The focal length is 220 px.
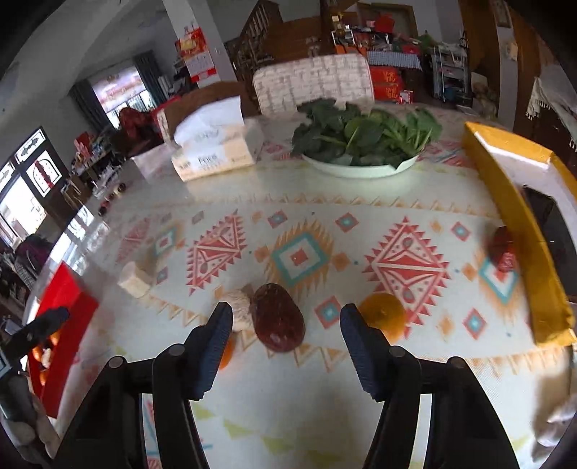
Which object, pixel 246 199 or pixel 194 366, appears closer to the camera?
pixel 194 366

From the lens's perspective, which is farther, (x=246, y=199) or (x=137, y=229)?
(x=137, y=229)

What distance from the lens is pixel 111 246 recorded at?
30.5cm

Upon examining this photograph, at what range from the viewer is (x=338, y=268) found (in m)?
0.17

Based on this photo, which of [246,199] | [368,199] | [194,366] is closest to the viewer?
[194,366]

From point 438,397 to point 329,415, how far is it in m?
0.08

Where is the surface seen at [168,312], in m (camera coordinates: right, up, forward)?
(-0.113, -0.062, 0.187)

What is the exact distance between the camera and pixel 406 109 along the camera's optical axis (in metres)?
0.35

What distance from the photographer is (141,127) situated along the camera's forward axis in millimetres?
2585

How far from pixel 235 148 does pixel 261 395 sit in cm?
29.9

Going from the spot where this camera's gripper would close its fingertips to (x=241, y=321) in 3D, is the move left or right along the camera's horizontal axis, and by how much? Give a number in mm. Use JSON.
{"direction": "left", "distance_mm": 32}

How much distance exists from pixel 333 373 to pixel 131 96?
6901 millimetres

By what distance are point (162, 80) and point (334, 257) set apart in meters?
7.15

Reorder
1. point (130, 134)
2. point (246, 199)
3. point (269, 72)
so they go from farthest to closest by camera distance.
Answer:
point (130, 134) → point (269, 72) → point (246, 199)

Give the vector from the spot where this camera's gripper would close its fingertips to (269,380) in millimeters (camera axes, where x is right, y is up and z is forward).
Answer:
(-12, -52, 1)

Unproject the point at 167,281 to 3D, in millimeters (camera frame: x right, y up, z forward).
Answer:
(-126, -35, 213)

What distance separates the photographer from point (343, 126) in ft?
0.74

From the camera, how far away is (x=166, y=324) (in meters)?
0.18

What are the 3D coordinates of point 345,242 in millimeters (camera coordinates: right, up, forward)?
(52, 5, 186)

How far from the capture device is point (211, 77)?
1823 millimetres

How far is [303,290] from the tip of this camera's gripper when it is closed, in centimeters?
4.2

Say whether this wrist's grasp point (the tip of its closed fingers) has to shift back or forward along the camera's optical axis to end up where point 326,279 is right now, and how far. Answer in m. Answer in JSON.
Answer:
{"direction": "forward", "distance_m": 0.040}

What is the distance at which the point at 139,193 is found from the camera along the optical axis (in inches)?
16.26

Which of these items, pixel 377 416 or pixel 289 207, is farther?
pixel 289 207

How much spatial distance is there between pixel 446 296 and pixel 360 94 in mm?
726

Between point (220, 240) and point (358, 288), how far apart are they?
5.83 inches

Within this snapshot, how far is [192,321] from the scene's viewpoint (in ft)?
0.57
